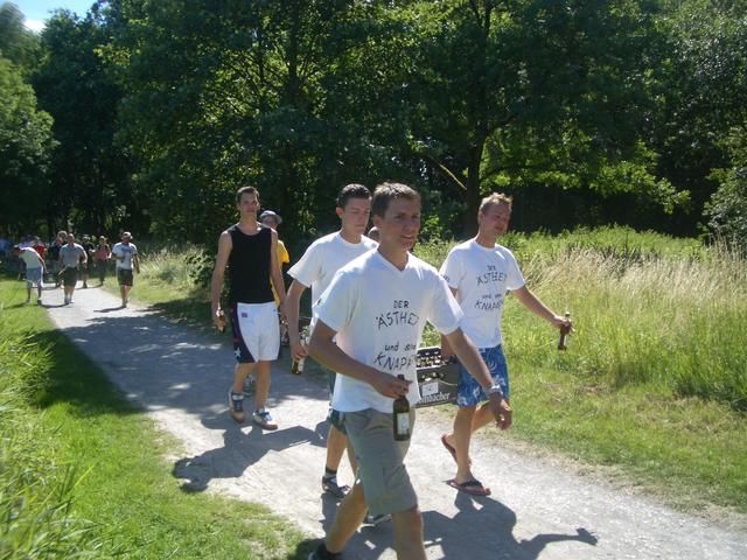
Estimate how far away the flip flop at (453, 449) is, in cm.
485.0
